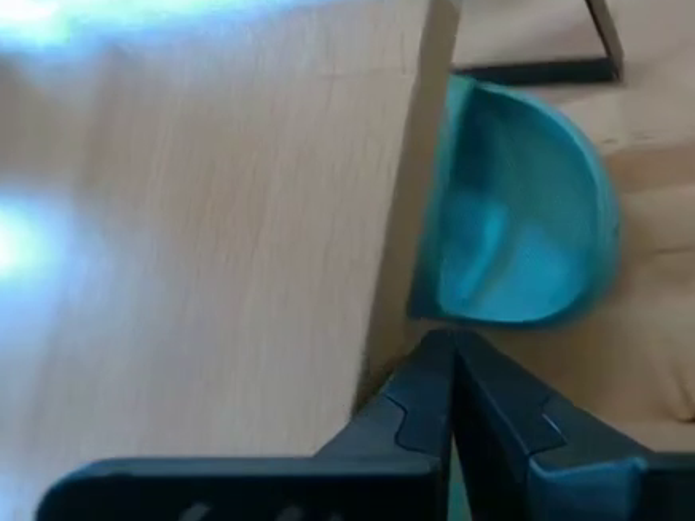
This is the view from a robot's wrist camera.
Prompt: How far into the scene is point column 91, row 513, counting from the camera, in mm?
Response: Looks like 38 mm.

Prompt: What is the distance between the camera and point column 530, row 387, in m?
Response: About 0.07 m.

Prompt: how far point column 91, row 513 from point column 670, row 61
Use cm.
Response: Somewhere around 23 cm.

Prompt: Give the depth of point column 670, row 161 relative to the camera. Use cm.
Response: 19 cm from the camera.

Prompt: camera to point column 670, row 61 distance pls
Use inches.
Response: Estimated at 7 in.

